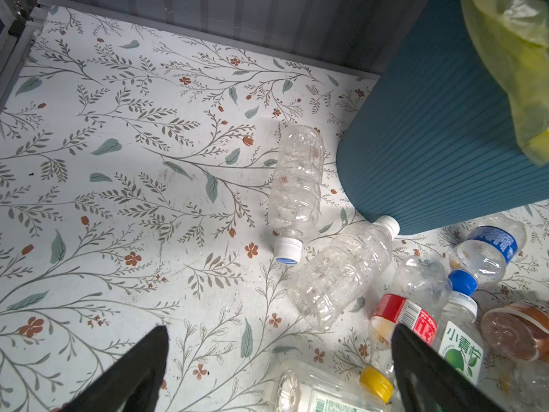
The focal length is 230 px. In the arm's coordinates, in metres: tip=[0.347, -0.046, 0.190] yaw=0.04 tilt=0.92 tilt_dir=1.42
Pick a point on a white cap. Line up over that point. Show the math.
White cap: pixel (286, 246)
Going straight down, the gripper lands at: (236, 328)
Error right in the picture: about 0.045 m
Error up in the picture: about 0.075 m
Picture right, in the arm's axes = (cos(yaw), sin(yaw)) = (cos(0.04), sin(0.04)) = (0.999, 0.040)
Picture up, in the arm's axes = (-sin(yaw), cos(yaw)) = (-0.040, 0.999)
Move = error right * picture right + error up * picture up = 0.045 * (0.999, 0.040) + 0.075 * (-0.040, 0.999) = (0.042, 0.077) m
Target = tip + move = (0.347, -0.046) + (0.042, 0.077) = (0.389, 0.031) m
Length of the move = sqrt(0.042^2 + 0.077^2) = 0.088 m
Lined up already (within 0.02 m)? 0.088 >= 0.02, so no
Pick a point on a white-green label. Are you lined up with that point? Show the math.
White-green label: pixel (460, 349)
Going straight down, the gripper lands at: (236, 328)
Error right in the picture: about 0.255 m
Error up in the picture: about -0.022 m
Picture right, in the arm's axes = (cos(yaw), sin(yaw)) = (cos(0.04), sin(0.04)) = (0.999, 0.040)
Picture up, in the arm's axes = (-sin(yaw), cos(yaw)) = (-0.040, 0.999)
Move = error right * picture right + error up * picture up = 0.255 * (0.999, 0.040) + (-0.022) * (-0.040, 0.999) = (0.256, -0.012) m
Target = tip + move = (0.347, -0.046) + (0.256, -0.012) = (0.603, -0.058) m
Length of the move = sqrt(0.256^2 + (-0.012)^2) = 0.256 m
Lined up (within 0.02 m)? 0.256 >= 0.02, so no
